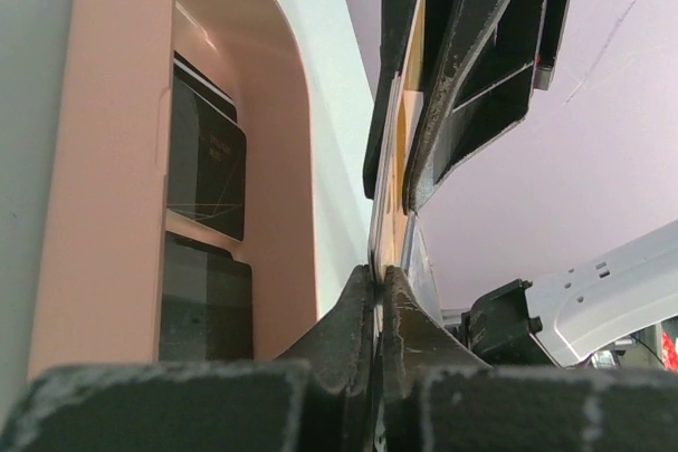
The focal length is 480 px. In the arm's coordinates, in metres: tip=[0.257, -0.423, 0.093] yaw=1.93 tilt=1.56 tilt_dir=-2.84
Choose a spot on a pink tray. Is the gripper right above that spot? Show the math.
Pink tray: at (111, 172)
Spot straight below the gripper: (184, 304)
Offset right in the picture ≈ -0.055 m
Offset up in the picture ≈ 0.010 m
Picture right, in the arm's axes = (cos(yaw), sin(yaw)) = (cos(1.93), sin(1.93)) = (-0.352, 0.936)
Picture up, in the arm's axes = (-sin(yaw), cos(yaw)) = (-0.936, -0.352)
Move = offset right × picture right + offset up × picture up = -0.055 × (-0.352, 0.936) + 0.010 × (-0.936, -0.352) = (0.010, -0.055) m
Goal = tip + move = (0.257, -0.423) + (0.010, -0.055) = (0.267, -0.478) m
Distance to move = √(0.010² + (-0.055)²) = 0.056 m
Lined up (within 0.02 m)? 0.056 ≥ 0.02, so no
